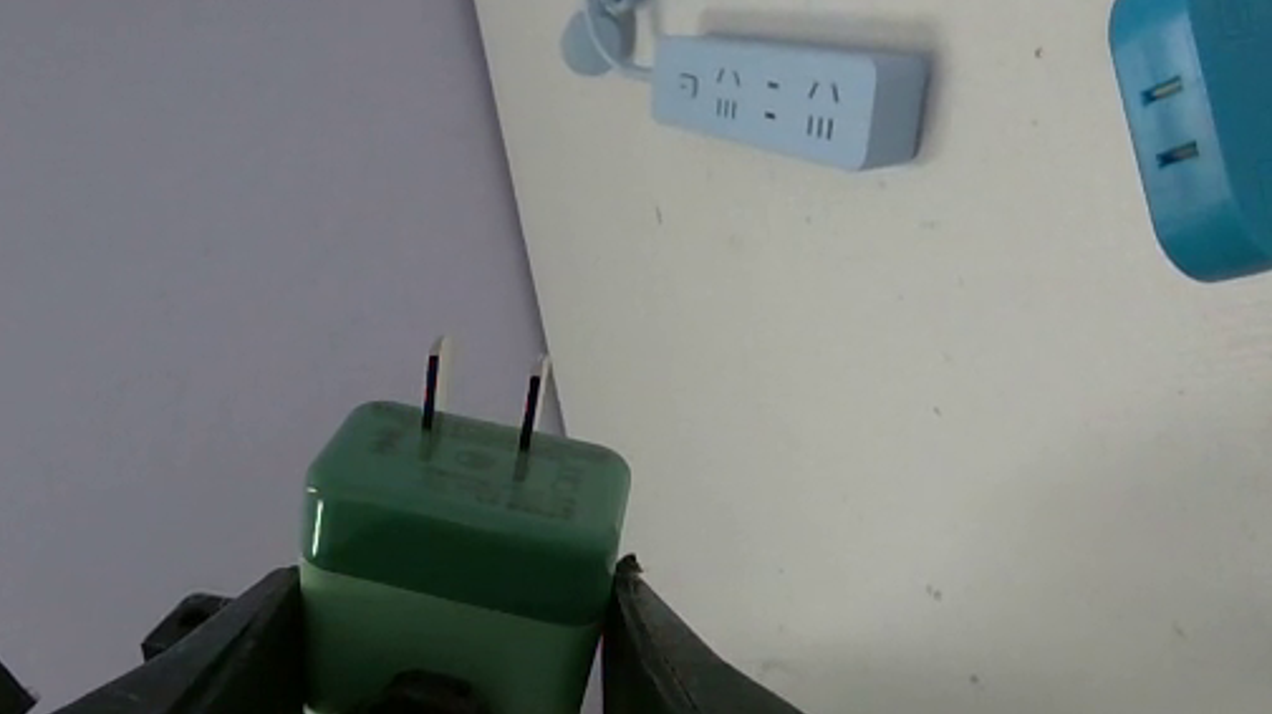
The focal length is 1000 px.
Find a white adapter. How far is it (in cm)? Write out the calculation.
Pixel: (841, 109)
Edge pixels: (783, 151), (793, 45)
Apparent size = sqrt((793 - 783)**2 + (151 - 45)**2) = 106 px
Actual size ~ 4.3 cm
Depth = focal length * actual size / apparent size = 1000 * 4.3 / 106 = 40.6 cm
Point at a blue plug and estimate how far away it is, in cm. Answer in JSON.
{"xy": [1189, 26], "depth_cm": 18.2}
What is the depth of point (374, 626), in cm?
13.1
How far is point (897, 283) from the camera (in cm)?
42.6
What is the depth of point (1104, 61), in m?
0.317
